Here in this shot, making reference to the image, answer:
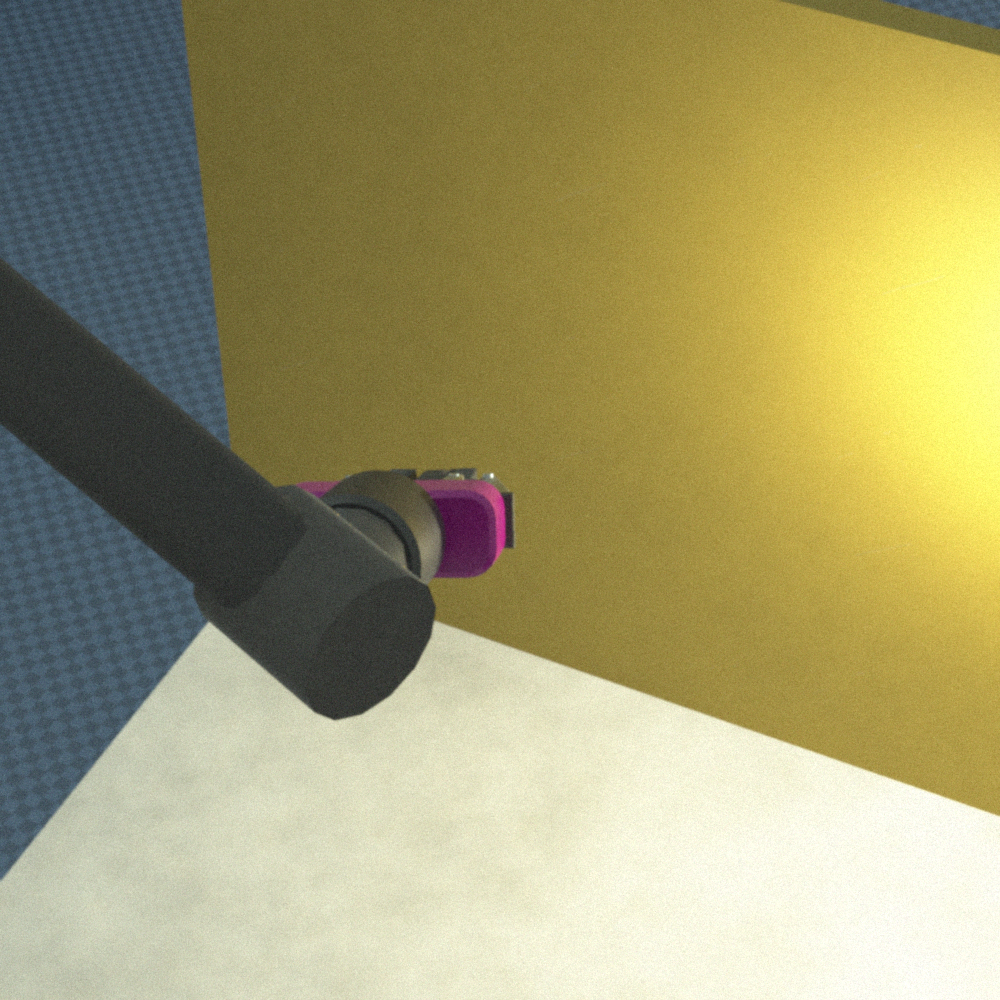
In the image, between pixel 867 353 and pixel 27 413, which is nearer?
pixel 27 413

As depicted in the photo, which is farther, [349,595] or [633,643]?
[633,643]

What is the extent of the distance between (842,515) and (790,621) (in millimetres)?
94

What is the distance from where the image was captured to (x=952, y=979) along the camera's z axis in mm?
1451

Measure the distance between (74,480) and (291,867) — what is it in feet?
2.05

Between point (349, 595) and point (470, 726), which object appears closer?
point (349, 595)

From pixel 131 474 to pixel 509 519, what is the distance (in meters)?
0.23

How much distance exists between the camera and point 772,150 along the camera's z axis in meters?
1.31

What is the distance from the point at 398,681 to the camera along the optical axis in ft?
3.11

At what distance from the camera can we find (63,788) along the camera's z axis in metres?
2.55

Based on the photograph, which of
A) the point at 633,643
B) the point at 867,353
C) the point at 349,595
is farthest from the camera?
the point at 633,643

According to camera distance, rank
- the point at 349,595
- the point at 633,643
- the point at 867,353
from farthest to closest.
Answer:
the point at 633,643 > the point at 867,353 > the point at 349,595

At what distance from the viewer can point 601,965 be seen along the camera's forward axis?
1.46m

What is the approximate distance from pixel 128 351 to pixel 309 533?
212.9 centimetres

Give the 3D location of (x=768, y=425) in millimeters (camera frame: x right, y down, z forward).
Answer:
(141, -39, 1424)

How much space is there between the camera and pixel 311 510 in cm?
94.0

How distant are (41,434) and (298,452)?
2.286ft

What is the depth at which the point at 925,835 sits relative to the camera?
152.4 cm

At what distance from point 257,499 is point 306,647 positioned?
56mm

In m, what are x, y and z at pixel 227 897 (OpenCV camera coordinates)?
(-0.150, 0.219, 1.499)

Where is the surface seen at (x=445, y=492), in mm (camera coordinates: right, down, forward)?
(-22, -3, 1078)

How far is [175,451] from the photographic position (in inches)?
36.10

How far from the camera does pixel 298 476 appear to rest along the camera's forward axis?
162.6 centimetres
